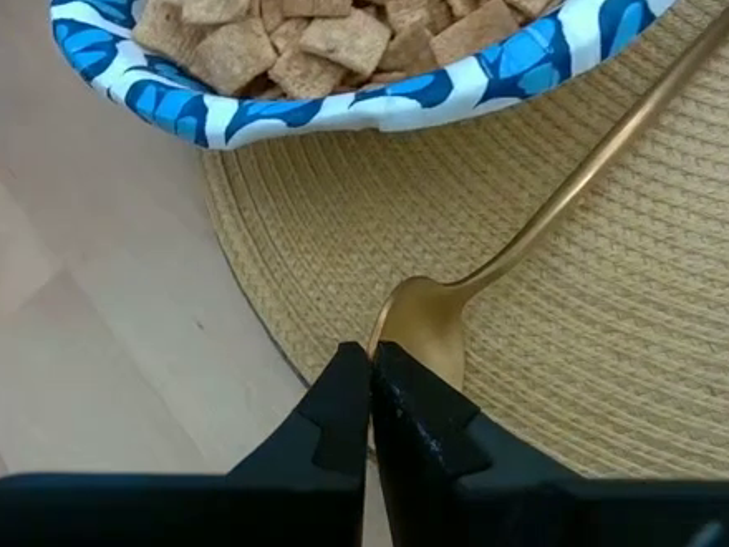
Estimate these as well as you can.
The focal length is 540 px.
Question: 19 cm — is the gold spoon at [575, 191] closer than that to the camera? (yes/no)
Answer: Yes.

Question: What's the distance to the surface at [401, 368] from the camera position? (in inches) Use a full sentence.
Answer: Relative to the camera, the surface at [401, 368] sits at a depth of 3.6 in.

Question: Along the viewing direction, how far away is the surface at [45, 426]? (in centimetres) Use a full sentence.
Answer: The depth of the surface at [45, 426] is 15.1 cm.

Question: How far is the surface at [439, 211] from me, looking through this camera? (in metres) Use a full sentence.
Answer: Along the camera's viewing axis, the surface at [439, 211] is 0.154 m out.

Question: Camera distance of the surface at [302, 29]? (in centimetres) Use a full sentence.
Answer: The surface at [302, 29] appears at a camera distance of 14.4 cm.

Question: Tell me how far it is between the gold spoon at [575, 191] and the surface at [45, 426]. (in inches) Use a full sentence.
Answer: The surface at [45, 426] lies at a distance from the gold spoon at [575, 191] of about 6.5 in.

